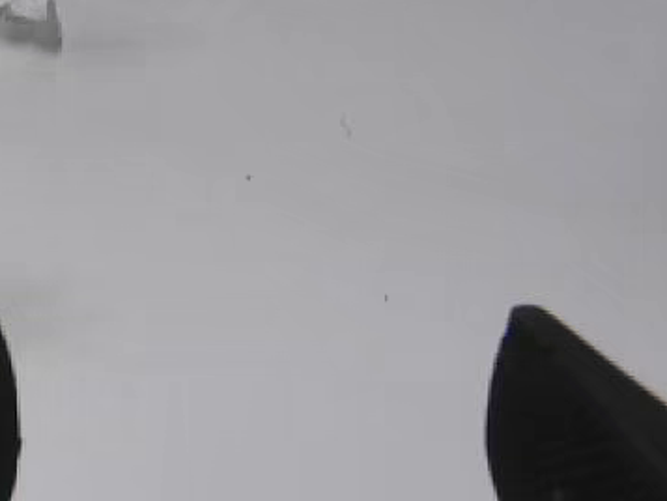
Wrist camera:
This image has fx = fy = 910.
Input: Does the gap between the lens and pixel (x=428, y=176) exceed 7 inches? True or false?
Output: True
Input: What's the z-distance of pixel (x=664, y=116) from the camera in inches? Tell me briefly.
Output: Close to 17.2 inches.
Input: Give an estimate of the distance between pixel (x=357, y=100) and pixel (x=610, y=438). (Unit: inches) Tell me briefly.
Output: Looks like 13.4 inches.
